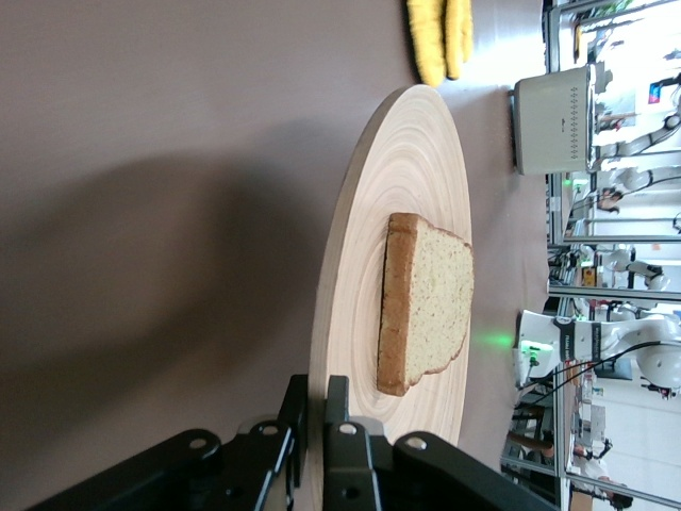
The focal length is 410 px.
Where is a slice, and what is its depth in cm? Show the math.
Location: (429, 261)
Endpoints: (421, 376), (432, 226)
Apparent size = sqrt((432 - 421)^2 + (376 - 226)^2) = 150 px
Actual size ≈ 10.2 cm
Distance from the camera = focal length * actual size / apparent size = 410 * 10.2 / 150 = 27.9 cm
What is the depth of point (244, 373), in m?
0.291
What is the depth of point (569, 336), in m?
1.147
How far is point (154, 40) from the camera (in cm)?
23.0
